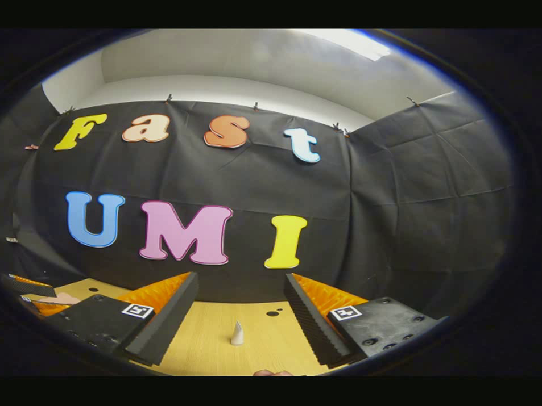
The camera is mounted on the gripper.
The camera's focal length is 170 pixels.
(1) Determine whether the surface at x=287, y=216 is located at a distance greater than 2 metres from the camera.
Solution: no
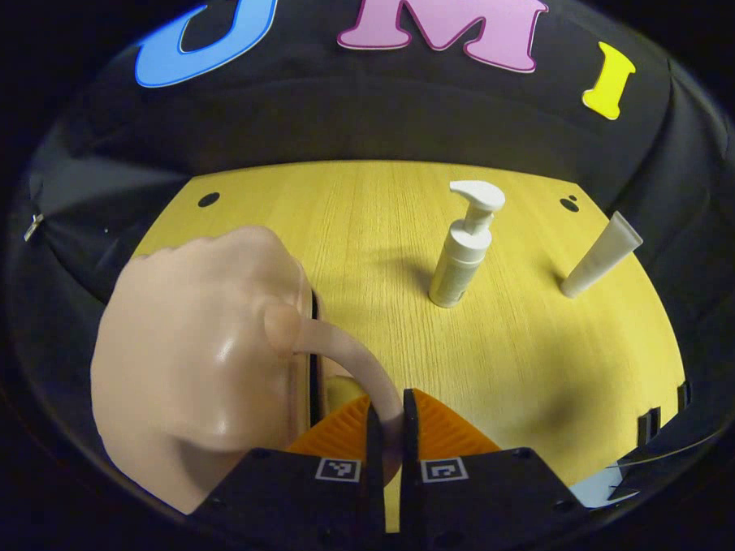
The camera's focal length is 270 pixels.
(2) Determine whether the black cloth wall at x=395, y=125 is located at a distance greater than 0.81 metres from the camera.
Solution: no
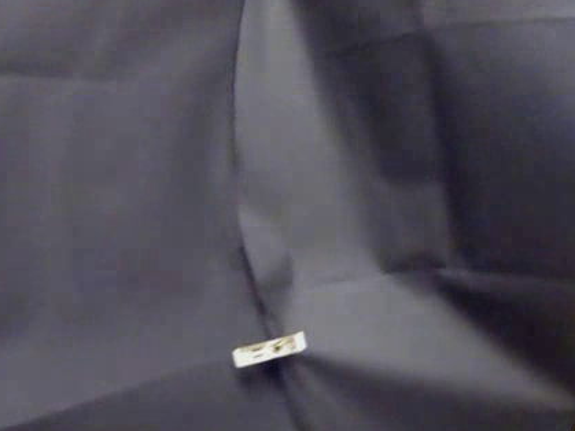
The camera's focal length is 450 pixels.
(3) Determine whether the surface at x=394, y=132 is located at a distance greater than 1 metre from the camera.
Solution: no
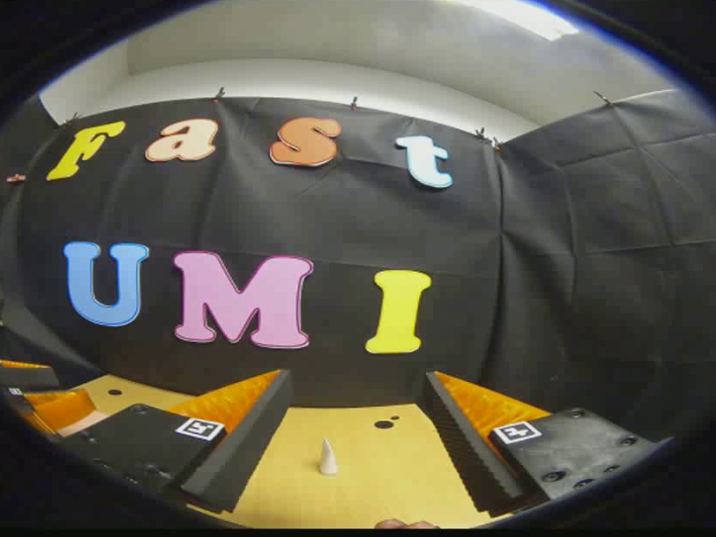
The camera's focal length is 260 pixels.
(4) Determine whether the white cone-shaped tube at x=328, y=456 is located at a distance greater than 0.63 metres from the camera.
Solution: no
